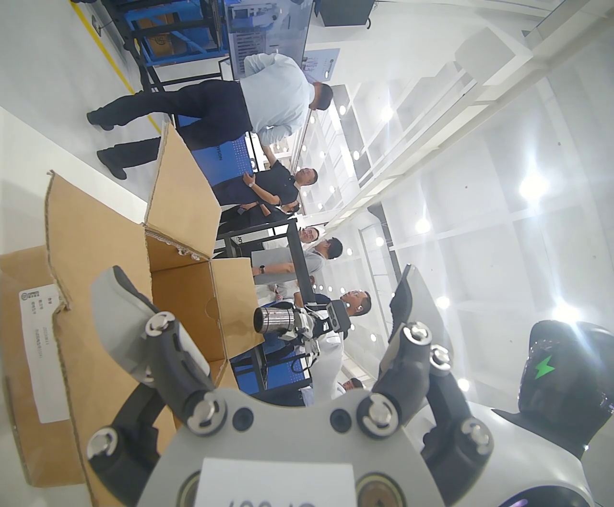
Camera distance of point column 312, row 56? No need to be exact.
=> 2.8 meters
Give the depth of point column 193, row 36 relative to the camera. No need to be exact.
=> 2.2 meters
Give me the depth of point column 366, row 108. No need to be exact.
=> 4.8 meters
